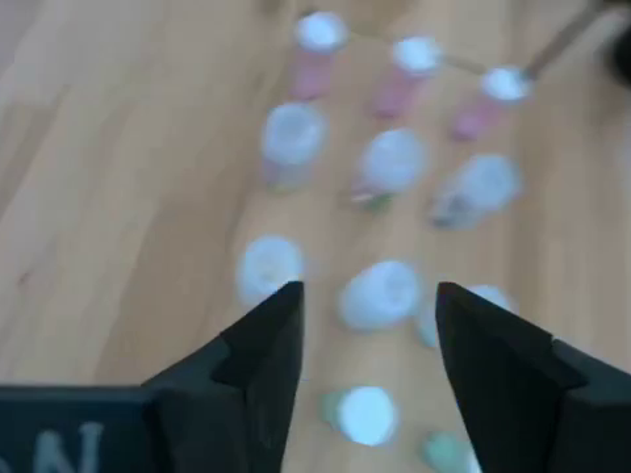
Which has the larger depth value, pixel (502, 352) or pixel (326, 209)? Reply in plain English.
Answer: Out of pixel (502, 352) and pixel (326, 209), the one further from the camera is pixel (326, 209).
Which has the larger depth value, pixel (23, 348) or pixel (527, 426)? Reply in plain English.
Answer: Out of pixel (23, 348) and pixel (527, 426), the one further from the camera is pixel (23, 348).
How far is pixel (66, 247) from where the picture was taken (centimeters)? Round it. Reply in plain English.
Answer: Along the camera's viewing axis, pixel (66, 247) is 30 cm out.
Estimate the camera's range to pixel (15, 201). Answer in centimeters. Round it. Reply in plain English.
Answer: From the viewpoint of this photo, pixel (15, 201) is 30 cm away.
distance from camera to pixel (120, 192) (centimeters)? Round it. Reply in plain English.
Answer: The distance from the camera to pixel (120, 192) is 32 cm.
